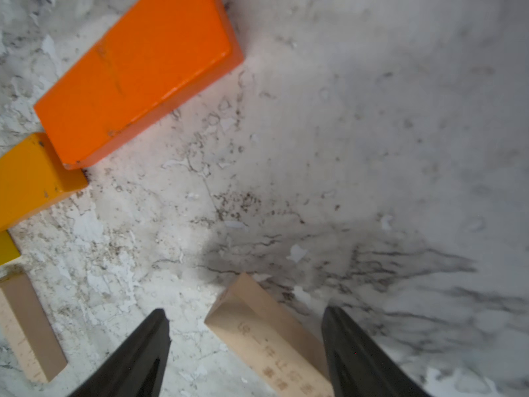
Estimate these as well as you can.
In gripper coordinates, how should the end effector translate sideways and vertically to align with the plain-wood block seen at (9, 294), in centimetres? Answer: 15.6 centimetres to the left, then 3.3 centimetres down
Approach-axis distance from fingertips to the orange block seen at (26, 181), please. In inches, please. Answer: 1.5 inches
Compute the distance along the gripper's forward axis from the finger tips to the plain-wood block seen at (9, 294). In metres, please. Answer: 0.042 metres
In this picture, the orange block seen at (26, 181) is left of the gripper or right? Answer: left
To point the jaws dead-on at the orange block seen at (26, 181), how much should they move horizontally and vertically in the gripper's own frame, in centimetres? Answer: 10.8 centimetres to the left, then 4.5 centimetres up
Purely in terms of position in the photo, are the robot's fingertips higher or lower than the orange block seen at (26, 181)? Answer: lower
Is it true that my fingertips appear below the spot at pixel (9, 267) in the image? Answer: yes
